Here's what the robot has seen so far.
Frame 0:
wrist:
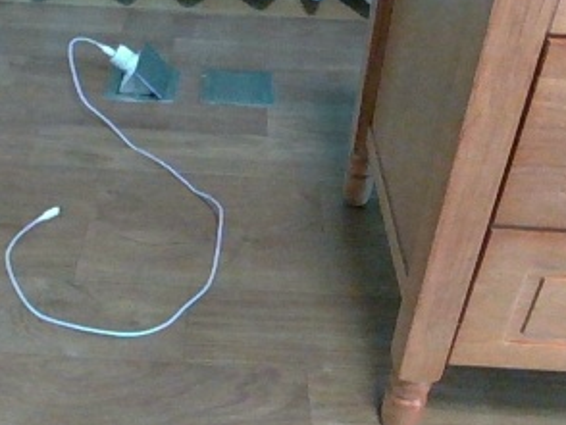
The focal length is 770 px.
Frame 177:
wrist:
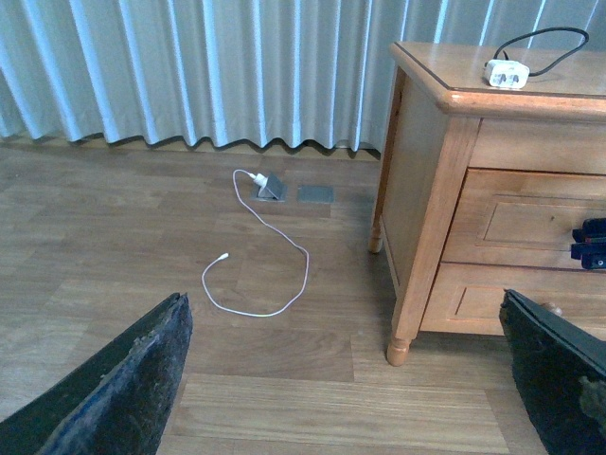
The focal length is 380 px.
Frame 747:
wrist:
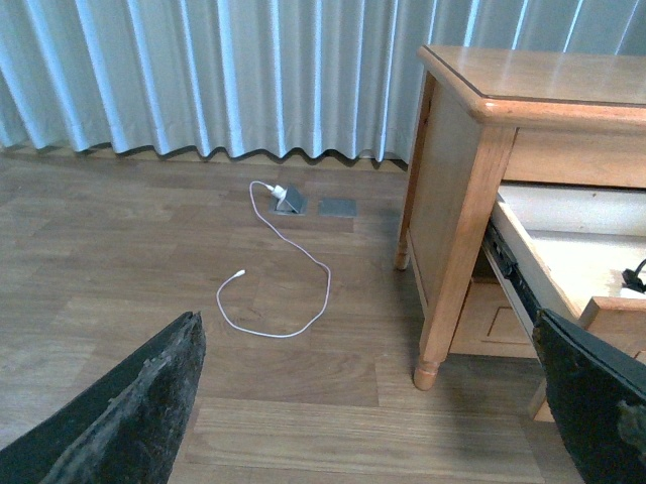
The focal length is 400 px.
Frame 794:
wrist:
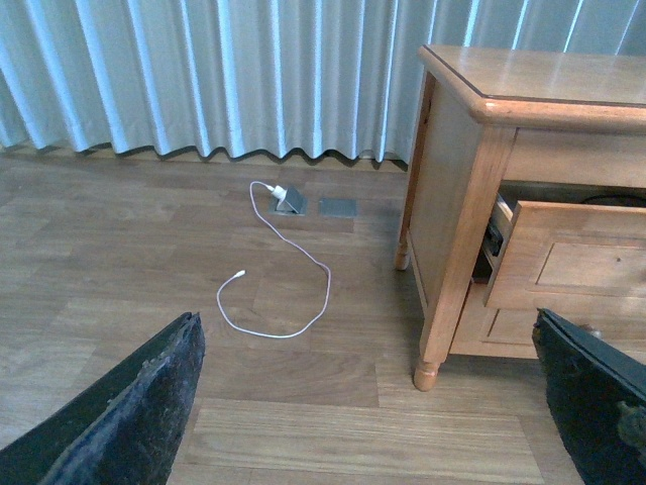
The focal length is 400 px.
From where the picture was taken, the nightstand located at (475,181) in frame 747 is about 468 millimeters away.
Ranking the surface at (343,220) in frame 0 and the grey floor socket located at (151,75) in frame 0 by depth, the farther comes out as the grey floor socket located at (151,75) in frame 0.
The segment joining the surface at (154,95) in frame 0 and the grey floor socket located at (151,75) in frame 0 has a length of 40 millimeters.
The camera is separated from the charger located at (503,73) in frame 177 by 414 millimeters.
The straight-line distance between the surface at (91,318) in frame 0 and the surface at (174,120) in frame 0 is 435 millimeters.
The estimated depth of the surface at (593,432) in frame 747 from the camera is 78 millimeters.
